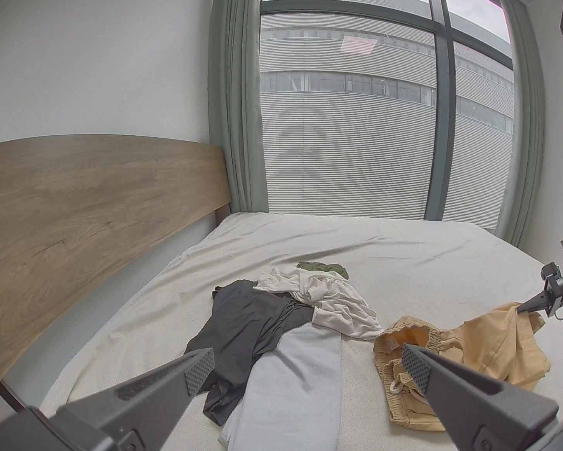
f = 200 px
Operator: The spot at (281, 275) or the spot at (357, 404), which one's closer?
Robot: spot at (357, 404)
Operator: What is the distance between the camera and the spot at (458, 102) in inches?
Robot: 42.6
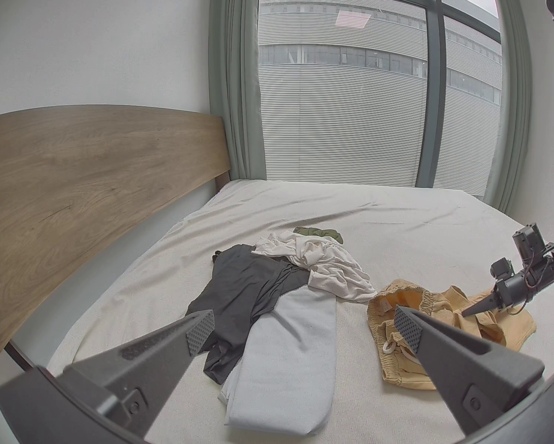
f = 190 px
Operator: The spot at (442, 234) or the spot at (303, 80), which one's closer?
Robot: spot at (442, 234)
Operator: What is the distance between the camera and the spot at (295, 121) in inches?
Robot: 53.9
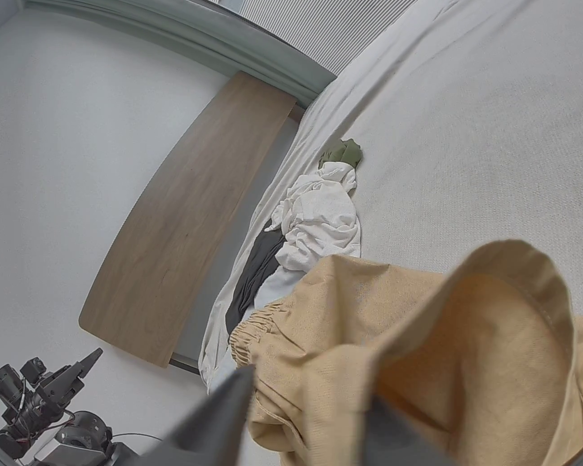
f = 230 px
Operator: The spot at (421, 264) or the spot at (321, 74), which one's closer?
Robot: spot at (421, 264)
Operator: What is the distance between the camera and the spot at (267, 76) in inches?
Robot: 46.5
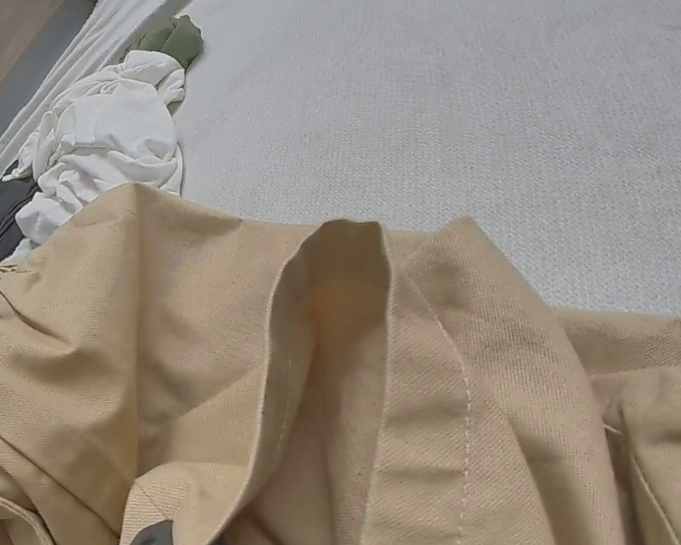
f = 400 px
Operator: The spot at (247, 128) or the spot at (532, 131), which one's closer?
Robot: spot at (532, 131)
Operator: What is the distance between the camera and the spot at (392, 97) in inches?
Robot: 8.4
